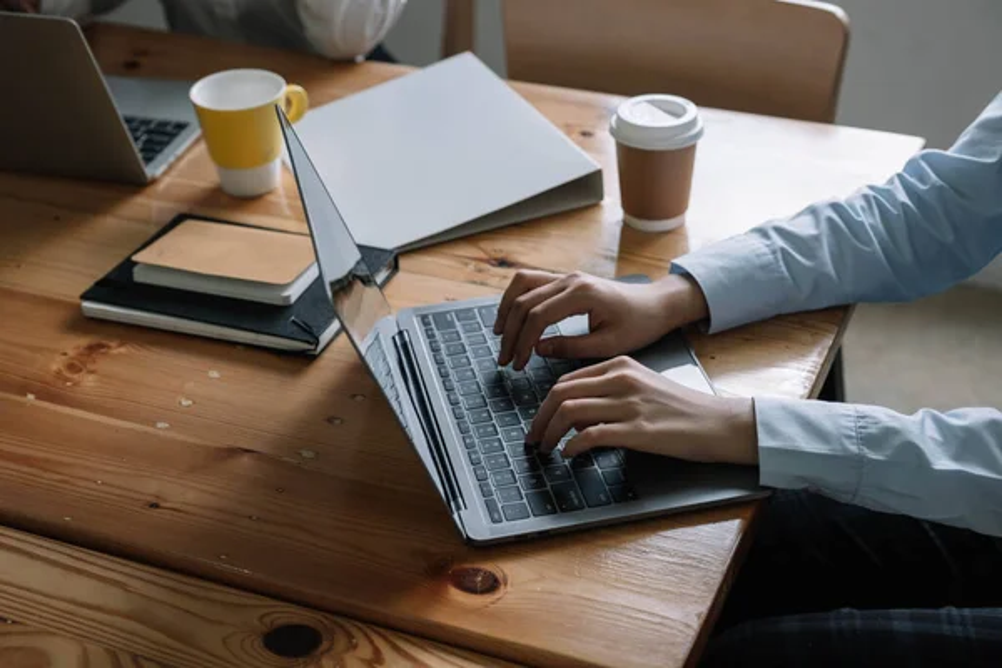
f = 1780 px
How long do you think the paper coffee cup at (x=655, y=159) is? A rough figure will do.
0.1 m.
what is distance of the black notebook at (x=224, y=311) to the camera
A rough figure will do.
1.5 m.
Camera-to-paper coffee cup at (x=655, y=159) range? A rough figure will do.
1.5 m.
What distance is the laptop keyboard at (x=508, y=421) from the camera at? A rough figure will do.
1.3 m.
